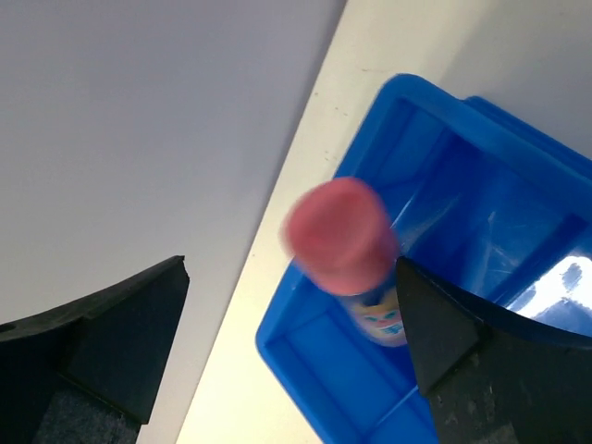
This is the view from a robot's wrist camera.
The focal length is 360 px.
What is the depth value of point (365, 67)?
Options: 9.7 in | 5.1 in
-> 9.7 in
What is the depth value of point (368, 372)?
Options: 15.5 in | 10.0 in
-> 10.0 in
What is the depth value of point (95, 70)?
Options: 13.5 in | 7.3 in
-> 7.3 in
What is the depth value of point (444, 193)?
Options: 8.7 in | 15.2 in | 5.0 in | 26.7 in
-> 8.7 in
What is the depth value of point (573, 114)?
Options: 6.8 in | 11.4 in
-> 6.8 in
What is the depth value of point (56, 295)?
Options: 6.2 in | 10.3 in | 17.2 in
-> 10.3 in
